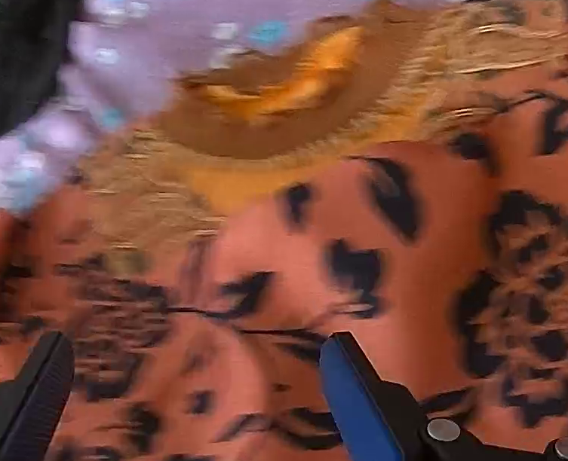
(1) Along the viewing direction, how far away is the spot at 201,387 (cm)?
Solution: Roughly 17.0 cm from the viewpoint.
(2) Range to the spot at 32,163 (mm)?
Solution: Estimated at 369 mm.
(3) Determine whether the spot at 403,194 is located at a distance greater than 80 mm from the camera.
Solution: Yes
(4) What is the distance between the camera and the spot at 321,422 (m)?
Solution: 0.144 m.
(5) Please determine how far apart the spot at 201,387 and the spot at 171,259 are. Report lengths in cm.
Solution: Around 6.9 cm, point to point.
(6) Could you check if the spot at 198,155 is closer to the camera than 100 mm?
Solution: No
